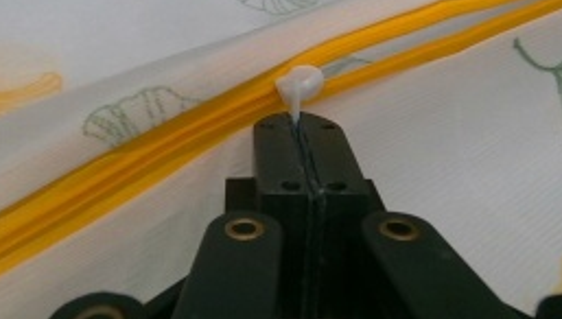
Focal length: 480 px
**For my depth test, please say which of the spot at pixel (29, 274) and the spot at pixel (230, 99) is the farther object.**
the spot at pixel (230, 99)

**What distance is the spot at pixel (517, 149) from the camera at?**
167 millimetres

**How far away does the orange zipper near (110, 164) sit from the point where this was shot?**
115 millimetres

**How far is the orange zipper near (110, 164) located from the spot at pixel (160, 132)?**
15 millimetres

